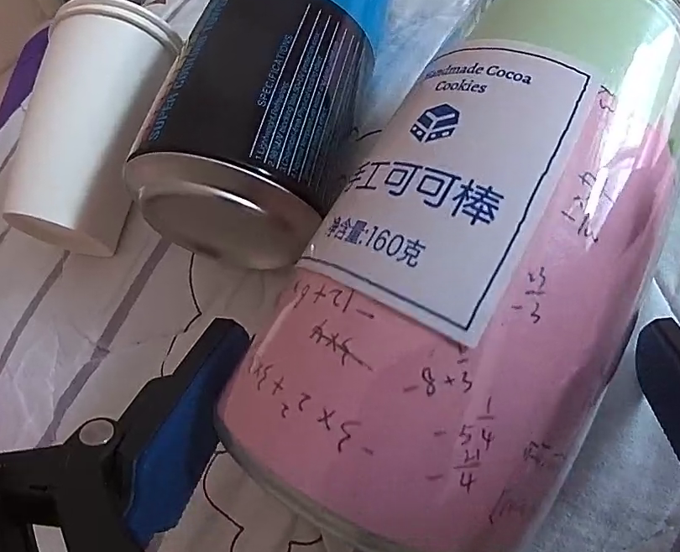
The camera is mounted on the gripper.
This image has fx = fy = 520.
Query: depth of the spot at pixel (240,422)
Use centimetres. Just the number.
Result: 8.2
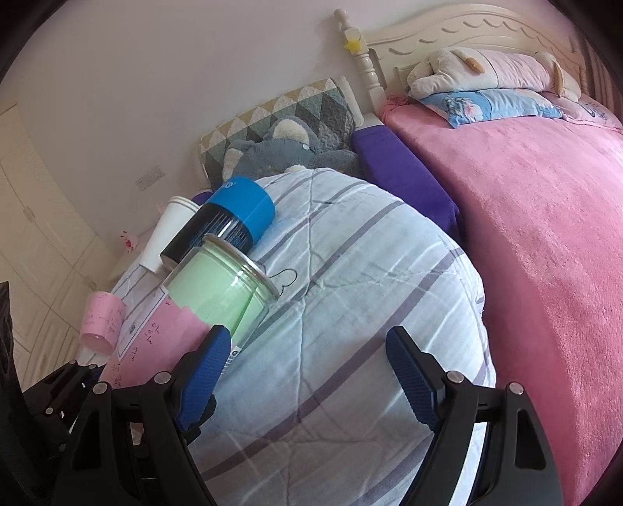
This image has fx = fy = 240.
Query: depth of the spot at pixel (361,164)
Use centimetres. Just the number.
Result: 60.9
